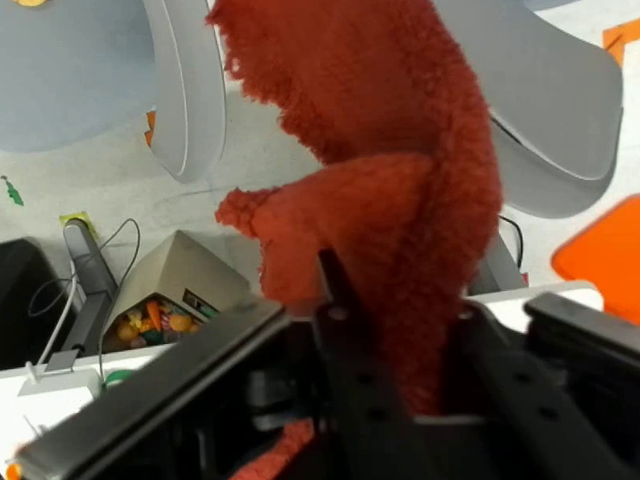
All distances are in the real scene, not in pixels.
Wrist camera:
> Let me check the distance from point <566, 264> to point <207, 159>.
127 cm.
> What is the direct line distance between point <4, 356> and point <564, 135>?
136 cm.
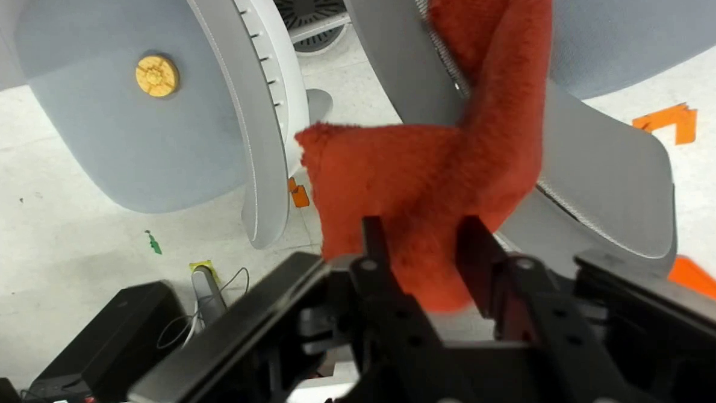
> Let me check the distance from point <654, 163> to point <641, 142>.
3 cm.
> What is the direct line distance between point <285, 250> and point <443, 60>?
122 cm.
